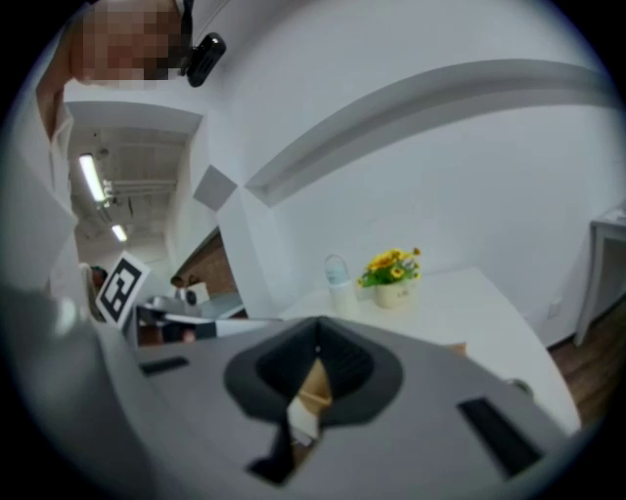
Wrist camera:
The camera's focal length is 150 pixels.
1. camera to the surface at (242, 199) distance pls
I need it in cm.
76.5 cm.
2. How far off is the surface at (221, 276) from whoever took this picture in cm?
159.0 cm.
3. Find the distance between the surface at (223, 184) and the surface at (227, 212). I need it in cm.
19.1 cm.
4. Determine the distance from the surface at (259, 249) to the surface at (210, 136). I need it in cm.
76.6 cm.
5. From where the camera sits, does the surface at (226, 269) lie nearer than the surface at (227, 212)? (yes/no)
No.
